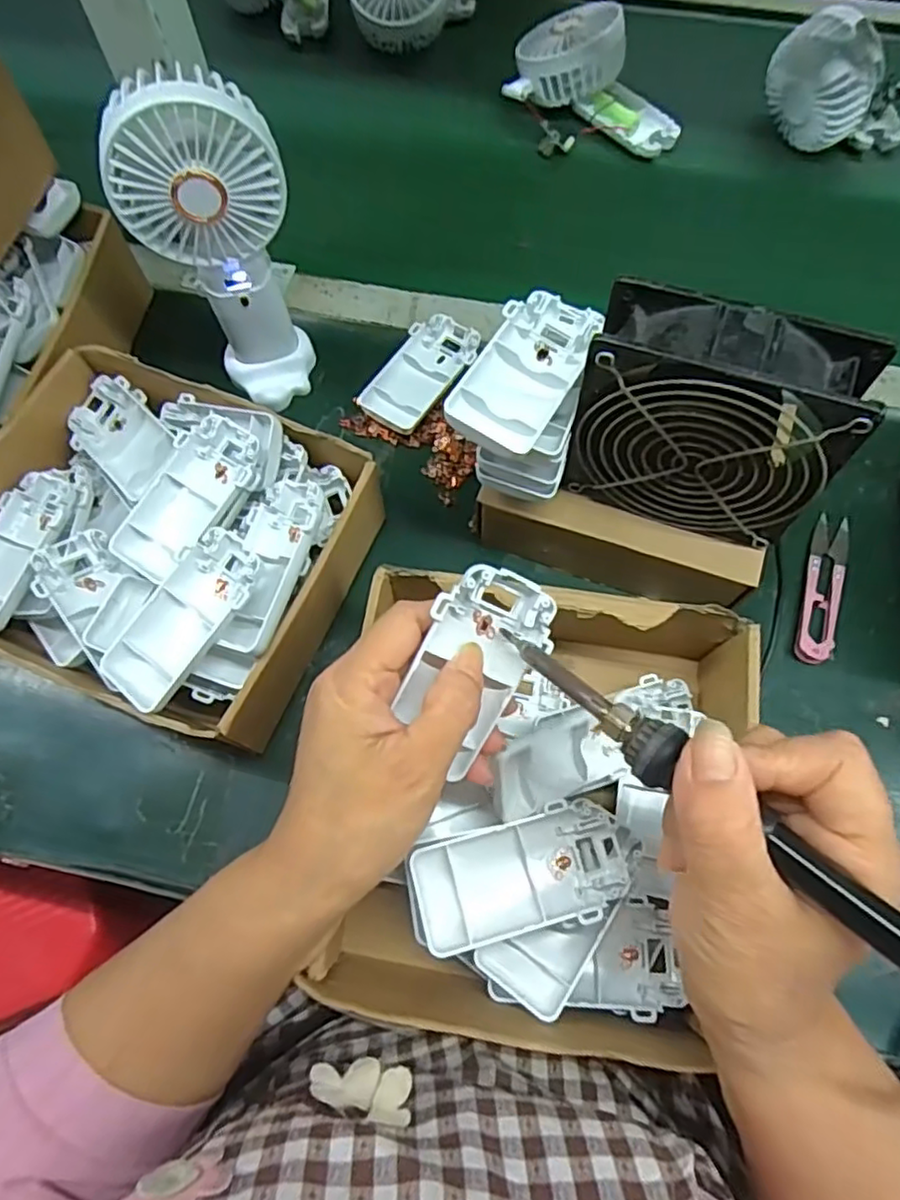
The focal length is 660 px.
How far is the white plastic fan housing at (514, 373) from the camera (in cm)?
32.3
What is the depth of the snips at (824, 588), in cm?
40.7
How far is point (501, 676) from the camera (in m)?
0.268
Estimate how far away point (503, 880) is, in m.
0.293
